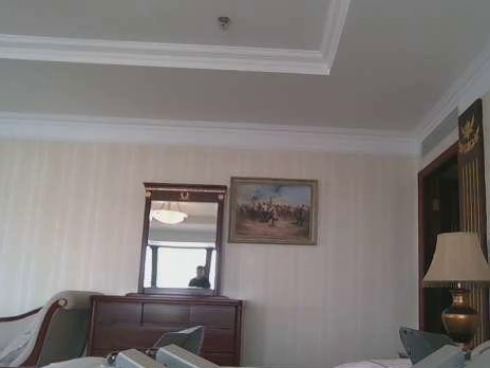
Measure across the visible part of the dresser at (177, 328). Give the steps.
True size ≈ 112.1 cm
Edge pixels: (90, 323), (240, 332)
Size in pixels = √((240 - 90)² + (332 - 323)²) = 150 px
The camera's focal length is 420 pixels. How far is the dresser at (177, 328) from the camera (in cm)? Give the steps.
Depth = focal length × true size / size in pixels = 420 × 112.1 / 150 = 313.9 cm
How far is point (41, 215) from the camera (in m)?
3.605
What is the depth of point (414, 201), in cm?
380.3
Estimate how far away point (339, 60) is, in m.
2.763
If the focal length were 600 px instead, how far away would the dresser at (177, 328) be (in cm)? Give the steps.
Depth = focal length × true size / size in pixels = 600 × 112.1 / 150 = 448.4 cm
